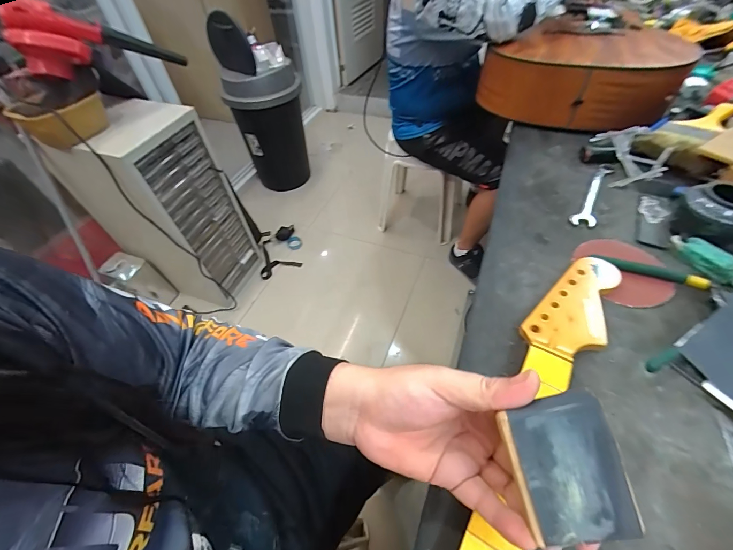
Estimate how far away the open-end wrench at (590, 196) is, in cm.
55.4
